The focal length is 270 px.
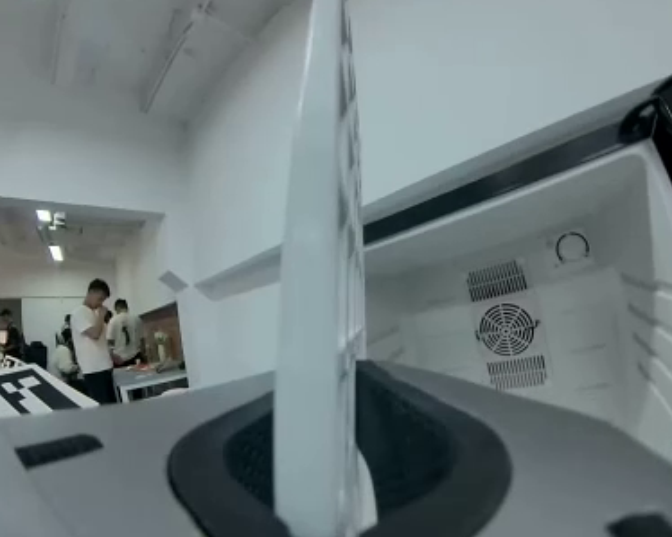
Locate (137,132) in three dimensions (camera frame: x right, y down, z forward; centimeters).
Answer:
(-222.2, -144.6, 236.7)

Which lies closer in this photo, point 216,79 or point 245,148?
point 245,148

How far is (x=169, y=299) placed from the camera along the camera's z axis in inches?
111.21

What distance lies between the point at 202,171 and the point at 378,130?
1.960 metres

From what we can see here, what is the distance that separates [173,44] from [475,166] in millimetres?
2718

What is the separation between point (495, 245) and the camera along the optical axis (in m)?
0.377

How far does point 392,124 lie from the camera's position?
965mm

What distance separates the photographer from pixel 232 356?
2.113 meters

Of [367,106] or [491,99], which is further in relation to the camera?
[367,106]

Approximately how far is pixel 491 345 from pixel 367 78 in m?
1.163

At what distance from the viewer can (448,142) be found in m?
0.826

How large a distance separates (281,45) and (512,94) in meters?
1.620

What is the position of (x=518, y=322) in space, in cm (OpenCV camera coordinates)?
(27.0, 8.6, 35.8)

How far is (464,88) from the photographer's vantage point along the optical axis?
29.57 inches

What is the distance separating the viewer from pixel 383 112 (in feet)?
3.225

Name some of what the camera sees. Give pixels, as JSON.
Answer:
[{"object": "thin upright blade", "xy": [317, 230]}]

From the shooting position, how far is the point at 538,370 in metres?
0.346

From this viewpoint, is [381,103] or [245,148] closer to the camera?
[381,103]
